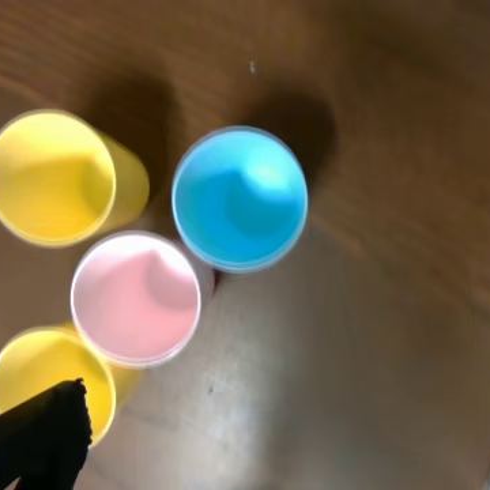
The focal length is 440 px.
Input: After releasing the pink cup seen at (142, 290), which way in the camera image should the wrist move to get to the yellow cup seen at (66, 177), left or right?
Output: Left.
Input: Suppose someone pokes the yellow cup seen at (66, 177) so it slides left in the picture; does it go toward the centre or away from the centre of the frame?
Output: Away from the centre.
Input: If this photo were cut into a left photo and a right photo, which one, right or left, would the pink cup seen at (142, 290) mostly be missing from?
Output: Right.
